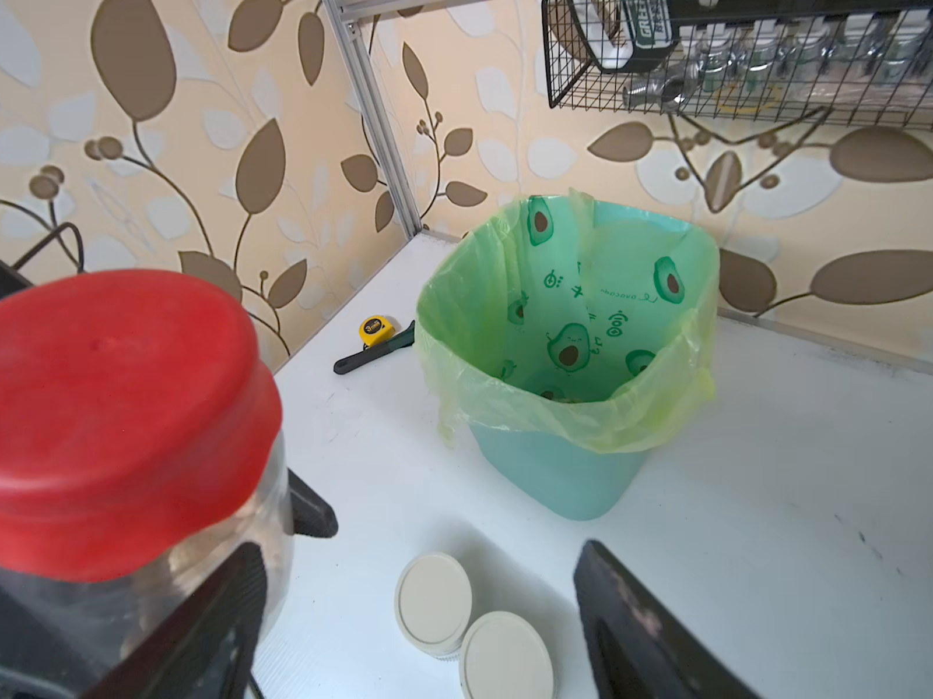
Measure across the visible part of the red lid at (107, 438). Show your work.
True span ≈ 6.6 cm
Endpoints: (22, 292), (170, 546)
Span in pixels = √((170 - 22)² + (546 - 292)²) = 294 px
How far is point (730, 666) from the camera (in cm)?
34.5
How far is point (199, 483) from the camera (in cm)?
8.4
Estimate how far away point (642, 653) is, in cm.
6.7
